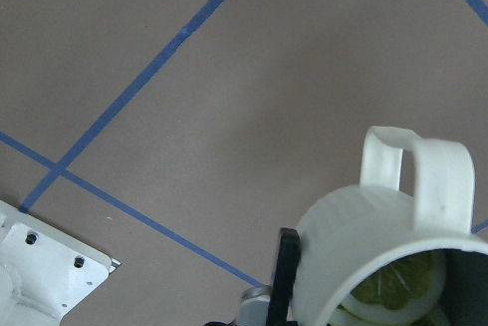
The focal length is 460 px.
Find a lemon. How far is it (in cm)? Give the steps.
Position in the image: (404, 289)
Edge pixels: (359, 318), (444, 264)
Size in the image = √((444 − 359)² + (318 − 264)²) = 101 px
Real size ≈ 4.9 cm
Distance = focal length × real size ÷ size in the image = 460 × 4.9 ÷ 101 = 22.3 cm
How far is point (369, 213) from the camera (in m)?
0.20
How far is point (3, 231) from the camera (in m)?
0.48
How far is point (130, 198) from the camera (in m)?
0.49
